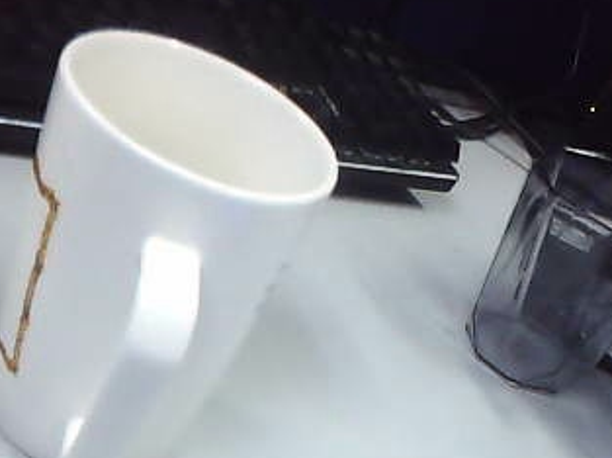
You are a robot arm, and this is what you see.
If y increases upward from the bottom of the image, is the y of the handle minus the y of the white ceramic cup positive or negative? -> negative
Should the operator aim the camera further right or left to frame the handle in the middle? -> left
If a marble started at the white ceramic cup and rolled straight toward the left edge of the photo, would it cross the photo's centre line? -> no
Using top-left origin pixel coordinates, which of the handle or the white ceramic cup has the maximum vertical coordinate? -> the handle
